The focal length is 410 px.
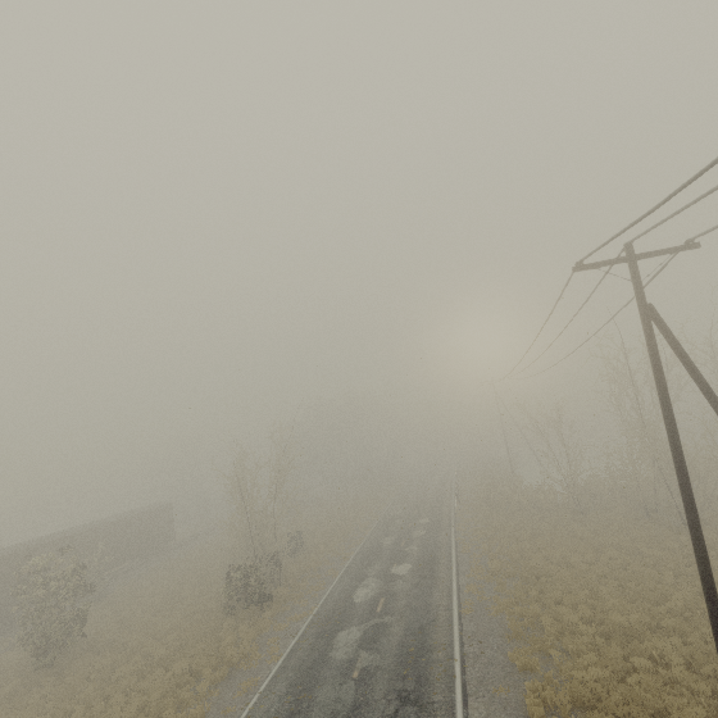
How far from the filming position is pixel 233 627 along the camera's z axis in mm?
21381

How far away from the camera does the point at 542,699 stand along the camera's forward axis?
1197 centimetres

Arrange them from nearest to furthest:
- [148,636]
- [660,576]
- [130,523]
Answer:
1. [660,576]
2. [148,636]
3. [130,523]

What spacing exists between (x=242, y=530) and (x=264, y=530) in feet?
4.67

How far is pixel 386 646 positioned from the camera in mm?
16292

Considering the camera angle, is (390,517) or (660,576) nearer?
(660,576)

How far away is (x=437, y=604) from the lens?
63.3 ft

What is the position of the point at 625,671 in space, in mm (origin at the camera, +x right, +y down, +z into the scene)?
(8272, 9773, 12744)

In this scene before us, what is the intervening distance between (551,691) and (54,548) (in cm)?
3271

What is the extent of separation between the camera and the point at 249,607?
22.9 meters

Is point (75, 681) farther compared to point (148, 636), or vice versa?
point (148, 636)

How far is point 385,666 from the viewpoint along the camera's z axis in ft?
49.2

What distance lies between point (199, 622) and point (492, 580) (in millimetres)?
16224

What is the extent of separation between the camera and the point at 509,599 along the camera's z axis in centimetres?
1823

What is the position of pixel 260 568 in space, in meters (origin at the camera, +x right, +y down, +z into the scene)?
(-5.74, 12.39, 24.05)

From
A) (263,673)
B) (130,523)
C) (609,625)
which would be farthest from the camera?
(130,523)

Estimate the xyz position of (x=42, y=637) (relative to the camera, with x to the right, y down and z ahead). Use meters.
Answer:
(-16.03, 14.25, 20.88)

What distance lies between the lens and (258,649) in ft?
61.4

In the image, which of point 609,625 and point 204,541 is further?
point 204,541

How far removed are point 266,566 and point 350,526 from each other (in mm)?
15426
